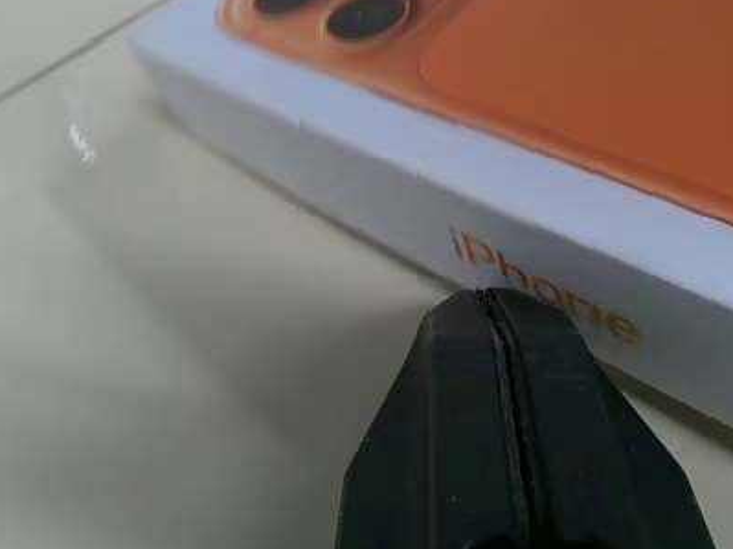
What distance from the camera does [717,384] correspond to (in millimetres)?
82

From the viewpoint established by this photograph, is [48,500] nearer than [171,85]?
Yes

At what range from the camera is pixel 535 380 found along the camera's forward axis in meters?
0.069

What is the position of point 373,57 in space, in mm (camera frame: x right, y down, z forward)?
(1, -34, 111)

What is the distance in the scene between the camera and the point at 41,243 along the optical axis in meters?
0.137

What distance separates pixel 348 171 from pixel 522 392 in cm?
5.0

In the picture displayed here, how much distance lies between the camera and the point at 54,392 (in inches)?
4.52

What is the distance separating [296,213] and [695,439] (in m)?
0.076

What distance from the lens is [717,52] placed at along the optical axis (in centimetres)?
9.2

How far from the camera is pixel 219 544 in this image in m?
0.096

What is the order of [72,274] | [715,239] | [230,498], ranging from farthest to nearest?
[72,274]
[230,498]
[715,239]

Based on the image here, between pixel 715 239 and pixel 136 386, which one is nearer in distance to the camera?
pixel 715 239

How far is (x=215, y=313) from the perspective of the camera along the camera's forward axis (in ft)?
0.396

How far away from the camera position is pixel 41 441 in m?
0.109

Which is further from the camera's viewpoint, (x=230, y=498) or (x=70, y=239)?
(x=70, y=239)

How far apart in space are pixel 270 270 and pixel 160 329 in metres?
0.020

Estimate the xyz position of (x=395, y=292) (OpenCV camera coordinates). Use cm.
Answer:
(0.5, 0.3, 11.6)

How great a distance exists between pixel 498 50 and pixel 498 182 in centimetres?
2.7

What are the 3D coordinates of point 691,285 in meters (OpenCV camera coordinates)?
(0.034, 0.001, 0.073)

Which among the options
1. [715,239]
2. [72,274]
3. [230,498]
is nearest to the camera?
[715,239]

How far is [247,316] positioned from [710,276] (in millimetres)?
72

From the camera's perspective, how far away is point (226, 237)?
13.1cm

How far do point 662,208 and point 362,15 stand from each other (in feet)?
0.208
